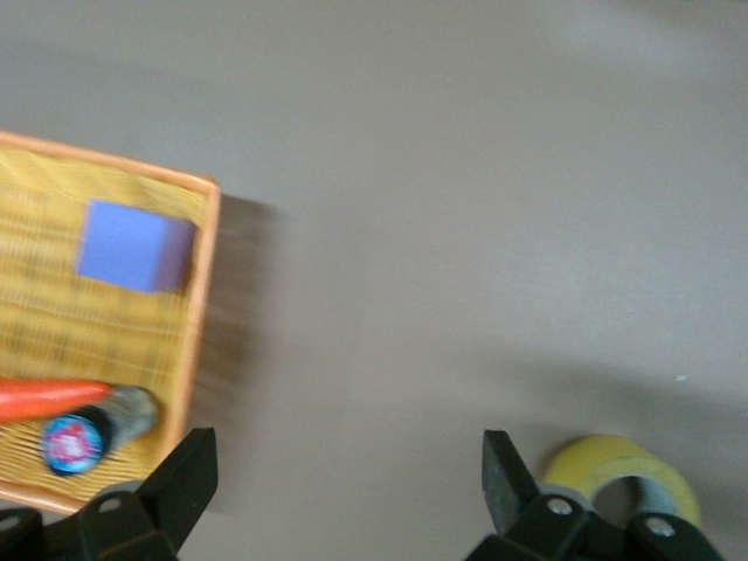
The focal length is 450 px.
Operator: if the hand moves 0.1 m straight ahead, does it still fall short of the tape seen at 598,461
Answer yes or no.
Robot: yes
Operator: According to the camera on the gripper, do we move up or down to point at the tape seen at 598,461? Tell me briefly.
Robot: Direction: down.
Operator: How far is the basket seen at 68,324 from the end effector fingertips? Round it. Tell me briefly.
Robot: That's about 0.37 m.
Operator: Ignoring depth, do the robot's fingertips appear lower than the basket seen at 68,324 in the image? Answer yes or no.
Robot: Yes.
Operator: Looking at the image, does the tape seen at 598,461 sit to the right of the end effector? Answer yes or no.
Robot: yes
